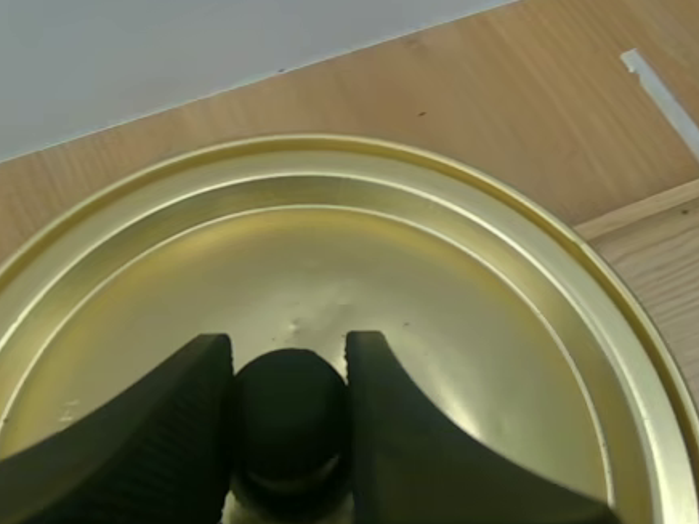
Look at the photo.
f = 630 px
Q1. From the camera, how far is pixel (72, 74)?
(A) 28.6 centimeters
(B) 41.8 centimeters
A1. (A) 28.6 centimeters

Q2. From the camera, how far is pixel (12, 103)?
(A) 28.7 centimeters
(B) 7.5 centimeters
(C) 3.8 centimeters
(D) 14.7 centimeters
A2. (A) 28.7 centimeters

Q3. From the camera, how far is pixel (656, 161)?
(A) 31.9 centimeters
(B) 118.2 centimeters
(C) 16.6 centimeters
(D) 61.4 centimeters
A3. (A) 31.9 centimeters

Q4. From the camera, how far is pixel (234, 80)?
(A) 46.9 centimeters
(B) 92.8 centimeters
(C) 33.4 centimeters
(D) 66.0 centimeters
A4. (C) 33.4 centimeters

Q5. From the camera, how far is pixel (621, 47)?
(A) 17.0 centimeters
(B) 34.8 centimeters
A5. (B) 34.8 centimeters

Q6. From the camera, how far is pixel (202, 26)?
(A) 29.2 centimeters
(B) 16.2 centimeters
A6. (A) 29.2 centimeters

